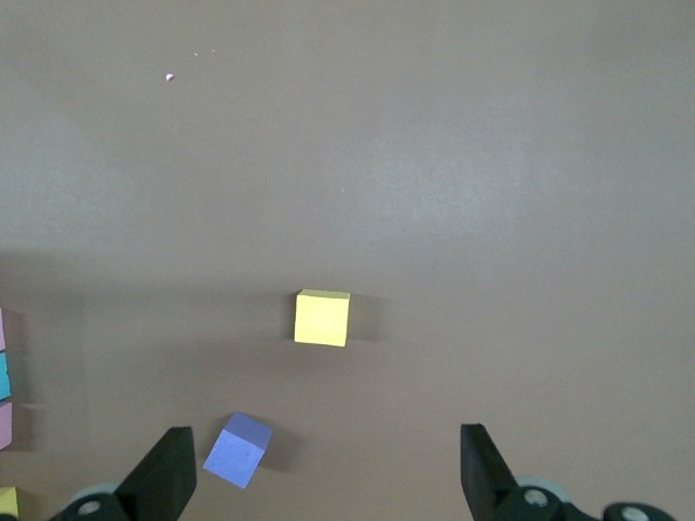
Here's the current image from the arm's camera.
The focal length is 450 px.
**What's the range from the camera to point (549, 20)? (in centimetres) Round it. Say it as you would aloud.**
fifty-seven centimetres

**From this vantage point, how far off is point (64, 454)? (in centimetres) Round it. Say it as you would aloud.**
sixty-four centimetres

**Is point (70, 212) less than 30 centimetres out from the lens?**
no

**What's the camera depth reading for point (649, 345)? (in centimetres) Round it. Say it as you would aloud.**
sixty centimetres

